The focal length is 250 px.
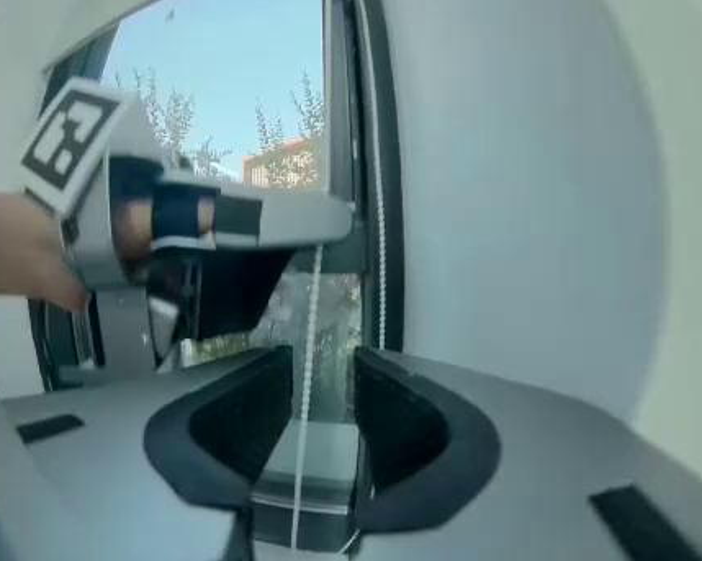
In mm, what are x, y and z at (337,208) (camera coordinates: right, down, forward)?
(-7, -39, 129)

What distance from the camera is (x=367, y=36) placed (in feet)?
0.685

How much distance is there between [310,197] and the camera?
4.67 inches

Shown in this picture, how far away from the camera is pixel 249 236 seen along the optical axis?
0.106 metres

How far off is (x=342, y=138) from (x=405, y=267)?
169 mm

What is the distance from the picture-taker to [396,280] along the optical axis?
9.99 inches

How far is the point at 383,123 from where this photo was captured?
8.99 inches

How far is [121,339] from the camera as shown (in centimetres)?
9.4

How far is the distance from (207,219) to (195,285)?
54 mm

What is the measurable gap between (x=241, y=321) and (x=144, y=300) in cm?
6.8

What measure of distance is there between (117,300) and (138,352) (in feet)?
0.093

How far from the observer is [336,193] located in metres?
0.274

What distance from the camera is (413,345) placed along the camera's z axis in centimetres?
26.5

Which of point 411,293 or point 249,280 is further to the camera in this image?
point 411,293

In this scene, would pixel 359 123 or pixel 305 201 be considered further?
pixel 359 123

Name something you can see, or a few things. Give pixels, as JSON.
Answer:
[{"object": "chain", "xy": [311, 321]}]

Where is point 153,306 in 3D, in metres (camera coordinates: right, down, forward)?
(-0.096, 0.017, 0.101)
